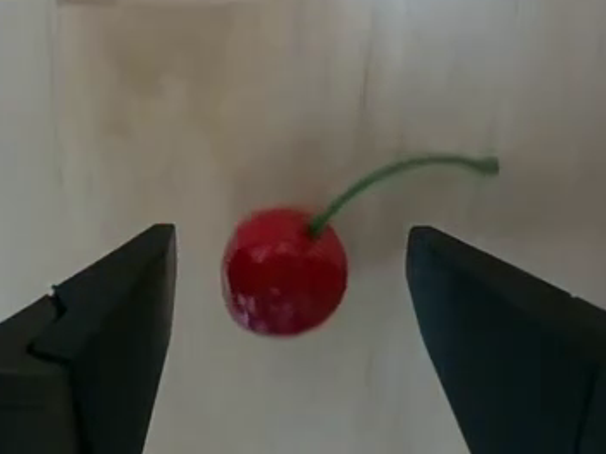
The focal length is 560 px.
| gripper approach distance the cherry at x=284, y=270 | 0.9 centimeters |
